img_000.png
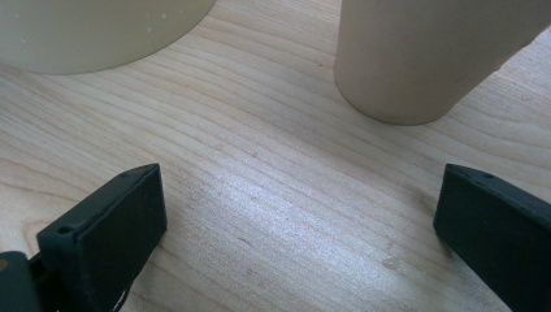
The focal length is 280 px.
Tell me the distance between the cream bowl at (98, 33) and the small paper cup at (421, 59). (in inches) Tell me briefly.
Straight line: 4.7 in.
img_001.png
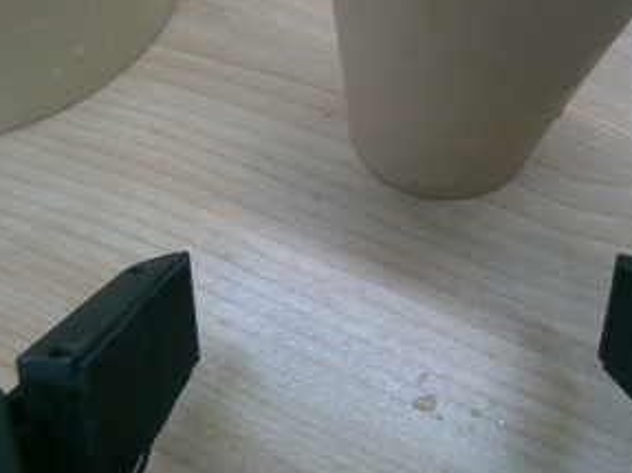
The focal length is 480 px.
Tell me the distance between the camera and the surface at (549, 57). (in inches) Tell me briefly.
Looks like 3.1 in.
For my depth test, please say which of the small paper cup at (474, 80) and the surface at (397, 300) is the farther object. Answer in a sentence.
The surface at (397, 300) is further.
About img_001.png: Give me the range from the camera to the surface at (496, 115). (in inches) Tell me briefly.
3.7 in, roughly.
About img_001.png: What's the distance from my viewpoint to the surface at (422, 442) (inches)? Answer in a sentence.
The camera is 4.0 in from the surface at (422, 442).
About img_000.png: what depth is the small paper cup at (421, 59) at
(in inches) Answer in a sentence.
It's about 3.2 in away.
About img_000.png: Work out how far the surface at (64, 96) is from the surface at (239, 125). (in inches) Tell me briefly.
Approximately 3.2 in.
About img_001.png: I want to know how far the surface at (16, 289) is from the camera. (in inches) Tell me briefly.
About 4.9 in from the camera.
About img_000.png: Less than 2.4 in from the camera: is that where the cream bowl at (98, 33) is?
No.
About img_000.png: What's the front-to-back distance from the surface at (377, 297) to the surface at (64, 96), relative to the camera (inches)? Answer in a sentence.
The surface at (64, 96) is 1.4 in farther back.
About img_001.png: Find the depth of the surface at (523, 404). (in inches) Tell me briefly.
4.1 in from the camera.
